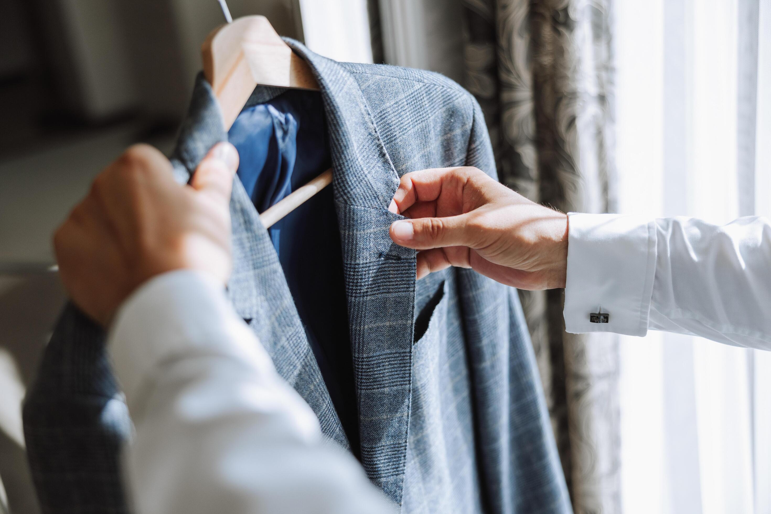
* **the wooden hanger depth:** 69.3 centimeters
